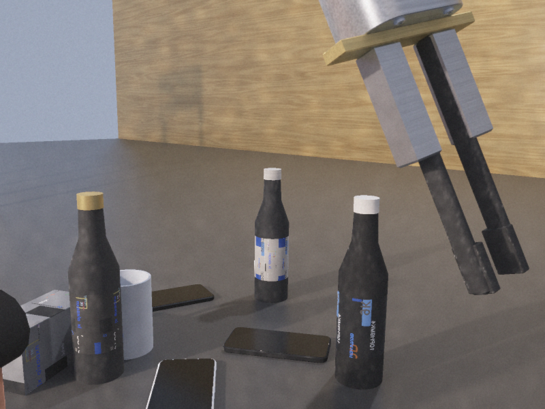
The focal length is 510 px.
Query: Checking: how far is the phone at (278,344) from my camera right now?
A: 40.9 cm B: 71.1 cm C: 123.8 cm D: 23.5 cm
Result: B
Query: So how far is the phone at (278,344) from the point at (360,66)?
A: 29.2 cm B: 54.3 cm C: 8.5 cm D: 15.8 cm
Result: B
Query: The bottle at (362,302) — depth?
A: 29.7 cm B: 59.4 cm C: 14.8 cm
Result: B
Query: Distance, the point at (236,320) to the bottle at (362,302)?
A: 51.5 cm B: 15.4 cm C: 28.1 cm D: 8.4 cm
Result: C
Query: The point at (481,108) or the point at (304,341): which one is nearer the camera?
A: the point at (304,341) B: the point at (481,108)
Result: B
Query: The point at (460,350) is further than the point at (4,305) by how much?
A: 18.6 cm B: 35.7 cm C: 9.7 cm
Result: B
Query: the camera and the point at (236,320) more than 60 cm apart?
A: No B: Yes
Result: B
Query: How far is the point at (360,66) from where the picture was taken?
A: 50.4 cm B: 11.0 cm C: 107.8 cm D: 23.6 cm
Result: D
